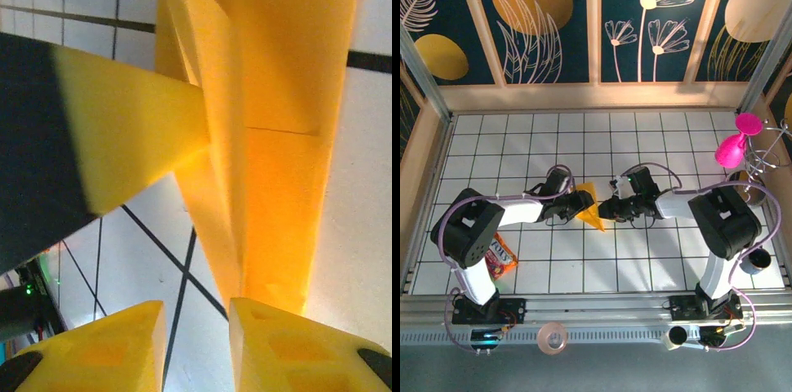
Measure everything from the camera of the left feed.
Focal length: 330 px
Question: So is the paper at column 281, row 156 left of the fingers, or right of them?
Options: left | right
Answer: right

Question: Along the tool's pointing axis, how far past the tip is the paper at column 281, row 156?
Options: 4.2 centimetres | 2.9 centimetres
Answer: 2.9 centimetres

